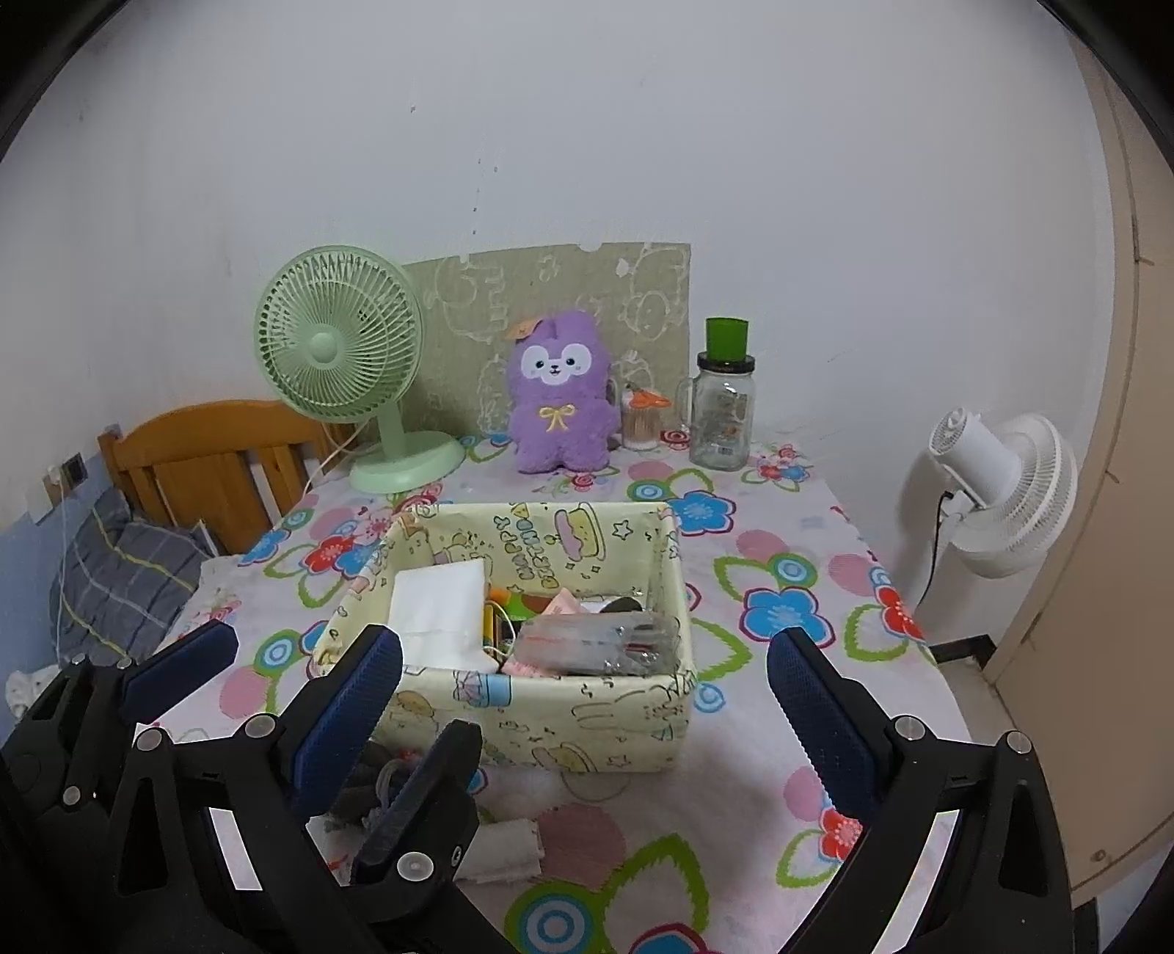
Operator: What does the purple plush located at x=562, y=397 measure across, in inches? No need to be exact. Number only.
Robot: 5
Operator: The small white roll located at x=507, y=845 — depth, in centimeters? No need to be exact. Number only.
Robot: 18
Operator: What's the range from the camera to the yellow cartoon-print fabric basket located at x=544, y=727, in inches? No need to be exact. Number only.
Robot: 8
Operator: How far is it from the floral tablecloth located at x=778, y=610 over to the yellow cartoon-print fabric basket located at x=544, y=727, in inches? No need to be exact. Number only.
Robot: 9
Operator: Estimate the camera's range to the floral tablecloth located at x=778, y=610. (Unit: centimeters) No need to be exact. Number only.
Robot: 34
